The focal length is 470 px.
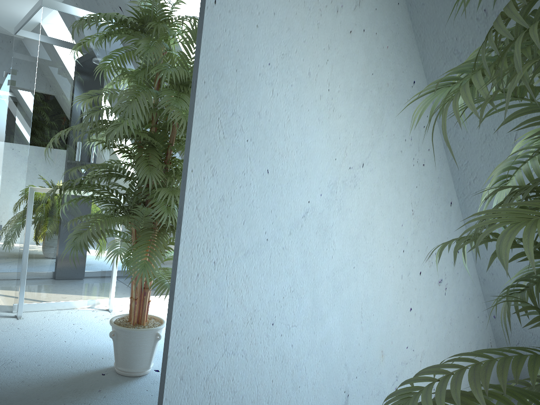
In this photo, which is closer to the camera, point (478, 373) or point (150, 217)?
point (478, 373)

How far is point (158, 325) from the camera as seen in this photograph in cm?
135

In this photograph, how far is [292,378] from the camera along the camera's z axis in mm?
1673

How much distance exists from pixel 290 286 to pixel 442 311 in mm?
995

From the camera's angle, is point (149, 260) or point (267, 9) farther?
point (267, 9)

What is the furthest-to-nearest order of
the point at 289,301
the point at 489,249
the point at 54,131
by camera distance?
the point at 489,249
the point at 289,301
the point at 54,131

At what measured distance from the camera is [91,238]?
1.21m

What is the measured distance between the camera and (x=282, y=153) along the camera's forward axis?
5.09ft

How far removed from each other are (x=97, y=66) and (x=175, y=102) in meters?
0.23

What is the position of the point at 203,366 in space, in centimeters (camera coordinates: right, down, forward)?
(-21, 50, 144)

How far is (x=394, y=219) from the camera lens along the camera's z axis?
1.95 m

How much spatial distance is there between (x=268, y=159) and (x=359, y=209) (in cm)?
49

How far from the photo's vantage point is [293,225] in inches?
63.4

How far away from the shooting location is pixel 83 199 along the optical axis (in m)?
1.19

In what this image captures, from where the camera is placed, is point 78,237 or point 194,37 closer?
point 78,237

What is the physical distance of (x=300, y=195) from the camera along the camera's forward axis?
1.62 m

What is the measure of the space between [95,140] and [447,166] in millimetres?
1589

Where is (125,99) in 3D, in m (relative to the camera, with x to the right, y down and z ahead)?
(-0.38, -0.27, 1.23)

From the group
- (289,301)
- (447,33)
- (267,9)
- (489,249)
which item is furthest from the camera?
(489,249)

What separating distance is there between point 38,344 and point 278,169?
0.85 m

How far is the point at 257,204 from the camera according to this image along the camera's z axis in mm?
1507

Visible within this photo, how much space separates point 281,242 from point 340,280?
13.5 inches

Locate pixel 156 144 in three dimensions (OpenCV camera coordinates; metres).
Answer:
(-0.31, -0.16, 1.30)
